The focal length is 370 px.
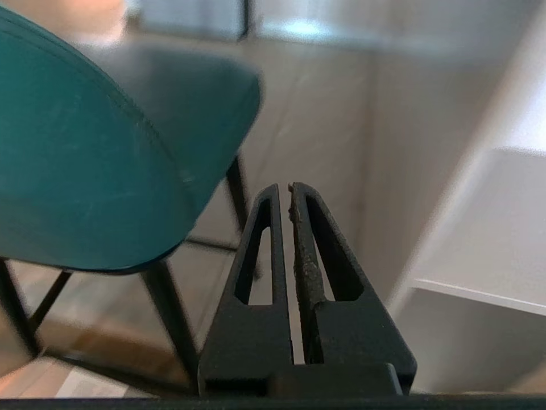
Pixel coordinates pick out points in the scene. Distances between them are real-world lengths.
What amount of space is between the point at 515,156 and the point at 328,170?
2.295 feet

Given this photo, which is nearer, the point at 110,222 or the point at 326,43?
the point at 110,222

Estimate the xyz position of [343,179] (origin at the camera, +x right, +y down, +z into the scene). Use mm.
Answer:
(243, -90, 1264)

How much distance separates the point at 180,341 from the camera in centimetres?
55.0

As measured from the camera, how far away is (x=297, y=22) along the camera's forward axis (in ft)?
6.679

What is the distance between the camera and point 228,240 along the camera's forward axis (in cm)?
105.7

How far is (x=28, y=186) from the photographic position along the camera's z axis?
0.784 feet

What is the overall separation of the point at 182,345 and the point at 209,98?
14.57 inches

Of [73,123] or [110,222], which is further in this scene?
[110,222]

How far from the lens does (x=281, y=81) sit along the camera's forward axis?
1696mm

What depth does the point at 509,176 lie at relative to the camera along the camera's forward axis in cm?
59.1

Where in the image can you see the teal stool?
[22, 148]

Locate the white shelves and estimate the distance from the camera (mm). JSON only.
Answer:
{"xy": [517, 228], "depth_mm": 517}

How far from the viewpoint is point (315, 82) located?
1.697 metres

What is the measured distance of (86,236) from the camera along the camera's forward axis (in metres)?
0.300

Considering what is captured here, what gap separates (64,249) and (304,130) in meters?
1.214

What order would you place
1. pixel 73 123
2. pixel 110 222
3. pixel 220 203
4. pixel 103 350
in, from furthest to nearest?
pixel 220 203 > pixel 103 350 > pixel 110 222 > pixel 73 123

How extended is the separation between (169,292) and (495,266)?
0.425 m

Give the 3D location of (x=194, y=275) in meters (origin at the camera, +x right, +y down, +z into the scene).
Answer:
(-0.213, 0.192, 0.979)
